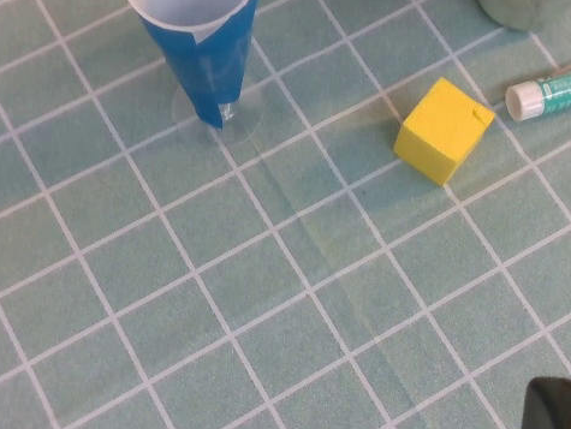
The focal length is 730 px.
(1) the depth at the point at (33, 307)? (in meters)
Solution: about 0.389 meters
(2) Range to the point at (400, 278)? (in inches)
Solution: about 15.3 inches
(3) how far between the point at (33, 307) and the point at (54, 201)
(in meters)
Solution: about 0.060 meters
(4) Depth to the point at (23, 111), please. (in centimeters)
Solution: about 42.6 centimeters
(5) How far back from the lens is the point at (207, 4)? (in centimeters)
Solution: about 34.6 centimeters
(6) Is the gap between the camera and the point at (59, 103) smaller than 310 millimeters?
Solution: nope
